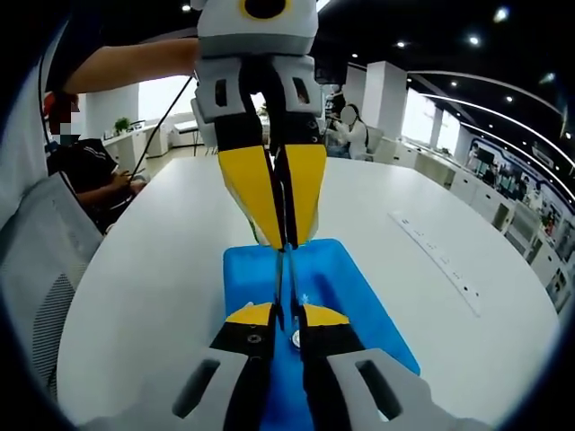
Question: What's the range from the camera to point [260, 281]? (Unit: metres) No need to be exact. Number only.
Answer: 0.20

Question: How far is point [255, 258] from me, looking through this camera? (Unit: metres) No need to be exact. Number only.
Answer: 0.18

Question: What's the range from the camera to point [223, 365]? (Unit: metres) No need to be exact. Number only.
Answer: 0.05

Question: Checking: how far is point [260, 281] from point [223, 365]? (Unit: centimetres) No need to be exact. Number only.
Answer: 15

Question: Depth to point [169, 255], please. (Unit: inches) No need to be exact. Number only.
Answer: 9

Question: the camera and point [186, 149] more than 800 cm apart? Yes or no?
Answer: no

